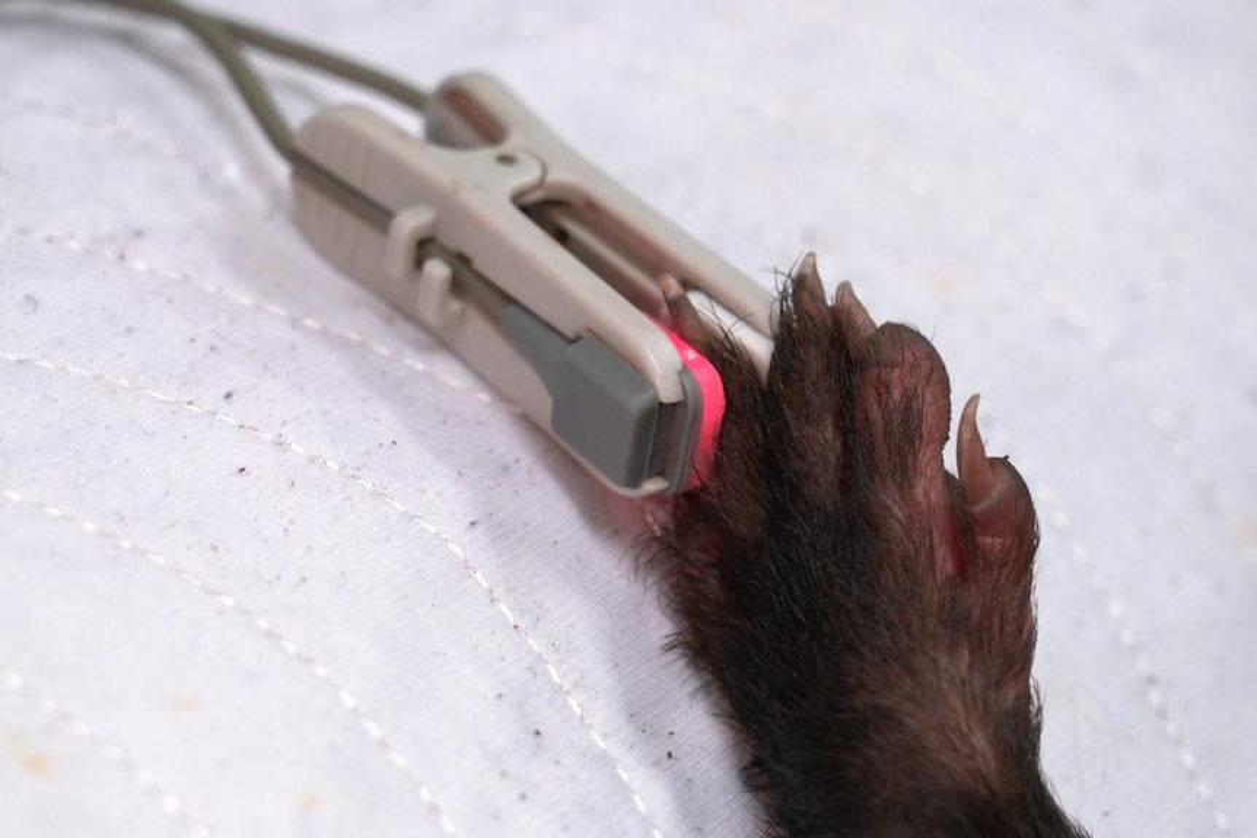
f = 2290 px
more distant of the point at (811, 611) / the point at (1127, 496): point at (1127, 496)
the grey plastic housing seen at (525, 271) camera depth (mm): 244
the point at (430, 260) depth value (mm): 252
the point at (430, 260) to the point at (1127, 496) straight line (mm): 91
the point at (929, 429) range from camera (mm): 233
